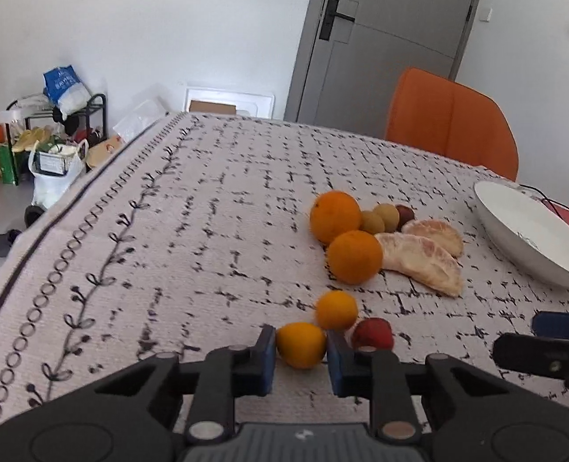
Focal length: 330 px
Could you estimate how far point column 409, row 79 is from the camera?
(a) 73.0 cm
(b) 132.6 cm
(a) 73.0 cm
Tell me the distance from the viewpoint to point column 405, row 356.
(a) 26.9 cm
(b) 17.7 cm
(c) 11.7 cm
(b) 17.7 cm
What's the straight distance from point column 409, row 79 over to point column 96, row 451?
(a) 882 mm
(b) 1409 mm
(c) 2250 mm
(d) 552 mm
(a) 882 mm
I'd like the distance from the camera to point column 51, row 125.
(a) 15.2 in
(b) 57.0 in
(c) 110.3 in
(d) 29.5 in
(b) 57.0 in
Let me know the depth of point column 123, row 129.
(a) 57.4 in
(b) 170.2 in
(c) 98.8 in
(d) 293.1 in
(a) 57.4 in
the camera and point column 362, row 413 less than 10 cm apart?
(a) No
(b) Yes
(a) No
